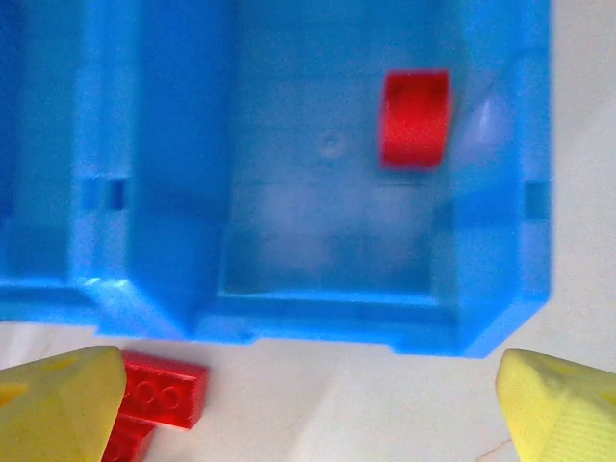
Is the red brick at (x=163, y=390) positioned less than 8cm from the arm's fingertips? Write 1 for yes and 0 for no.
0
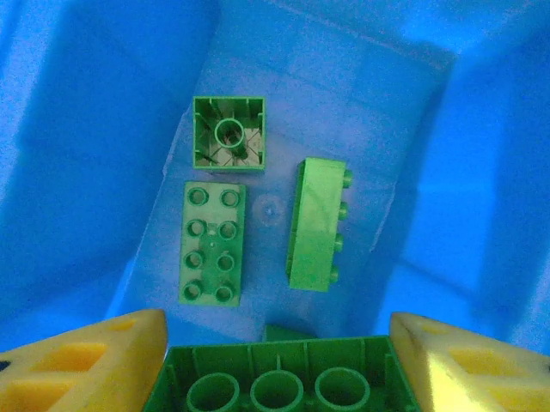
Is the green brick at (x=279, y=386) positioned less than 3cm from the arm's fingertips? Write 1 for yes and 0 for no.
1
